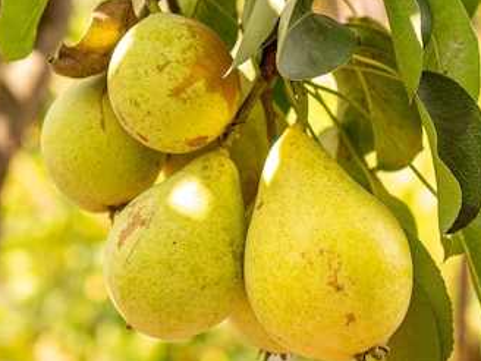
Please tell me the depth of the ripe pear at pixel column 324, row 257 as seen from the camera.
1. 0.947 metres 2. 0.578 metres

2

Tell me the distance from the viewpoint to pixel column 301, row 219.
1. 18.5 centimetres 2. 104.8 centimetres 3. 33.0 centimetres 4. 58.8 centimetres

4

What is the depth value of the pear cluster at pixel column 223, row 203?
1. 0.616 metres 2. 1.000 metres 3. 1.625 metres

1

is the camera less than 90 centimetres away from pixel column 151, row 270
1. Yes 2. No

1

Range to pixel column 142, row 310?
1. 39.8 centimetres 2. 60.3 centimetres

2

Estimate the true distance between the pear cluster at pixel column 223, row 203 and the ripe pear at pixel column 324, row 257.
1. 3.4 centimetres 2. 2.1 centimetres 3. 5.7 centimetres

3

